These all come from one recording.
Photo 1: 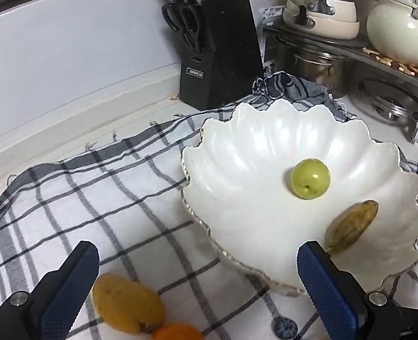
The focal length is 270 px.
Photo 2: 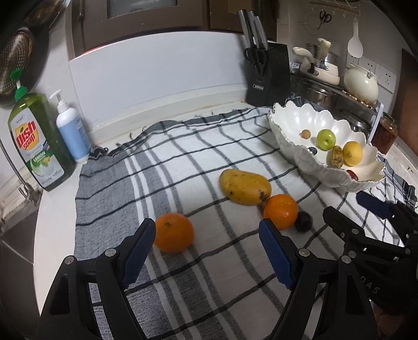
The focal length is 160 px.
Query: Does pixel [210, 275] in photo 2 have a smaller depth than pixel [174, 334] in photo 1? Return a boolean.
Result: true
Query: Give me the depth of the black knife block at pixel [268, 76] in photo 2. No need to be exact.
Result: around 0.38 meters
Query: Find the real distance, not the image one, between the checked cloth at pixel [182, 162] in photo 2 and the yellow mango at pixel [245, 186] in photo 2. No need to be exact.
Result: around 0.13 meters
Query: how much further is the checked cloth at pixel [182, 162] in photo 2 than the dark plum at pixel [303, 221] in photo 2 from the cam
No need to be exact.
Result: around 0.11 meters
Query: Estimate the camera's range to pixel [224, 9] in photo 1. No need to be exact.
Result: around 0.37 meters
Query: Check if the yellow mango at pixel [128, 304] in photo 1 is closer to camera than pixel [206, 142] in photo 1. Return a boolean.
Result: true
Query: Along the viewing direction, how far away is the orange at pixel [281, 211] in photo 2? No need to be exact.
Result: around 0.17 meters
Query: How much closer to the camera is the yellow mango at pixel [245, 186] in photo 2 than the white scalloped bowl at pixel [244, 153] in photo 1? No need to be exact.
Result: 0.16 meters
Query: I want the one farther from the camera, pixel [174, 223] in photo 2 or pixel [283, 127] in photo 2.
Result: pixel [283, 127] in photo 2
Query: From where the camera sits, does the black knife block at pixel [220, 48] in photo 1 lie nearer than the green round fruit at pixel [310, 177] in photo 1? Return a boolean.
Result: false
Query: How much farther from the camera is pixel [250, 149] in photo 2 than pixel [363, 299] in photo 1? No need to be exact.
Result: 0.24 meters
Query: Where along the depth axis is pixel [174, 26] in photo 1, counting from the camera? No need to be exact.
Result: around 0.40 meters
